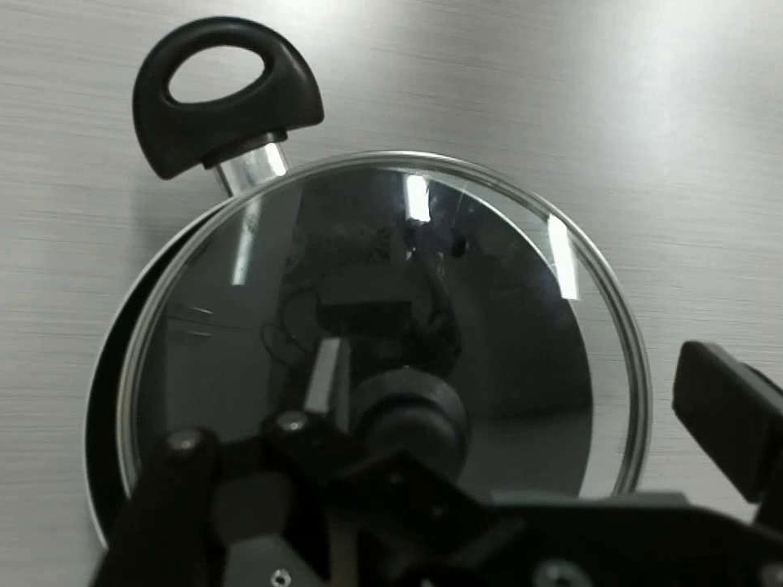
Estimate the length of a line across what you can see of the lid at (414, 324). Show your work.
Physical span: about 22.9 cm
Endpoints: (142, 316), (638, 332)
Span in the image = sqrt((638 - 142)^2 + (332 - 316)^2) = 496 px
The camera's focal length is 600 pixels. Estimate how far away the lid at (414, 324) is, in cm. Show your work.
Distance from the camera = focal length * physical span / span in the image = 600 * 22.9 / 496 = 27.7 cm
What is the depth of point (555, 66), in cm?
41.6
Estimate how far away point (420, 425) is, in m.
0.23
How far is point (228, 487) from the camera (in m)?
0.11
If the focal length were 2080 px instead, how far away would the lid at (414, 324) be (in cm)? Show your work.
Distance from the camera = focal length * physical span / span in the image = 2080 * 22.9 / 496 = 96.0 cm
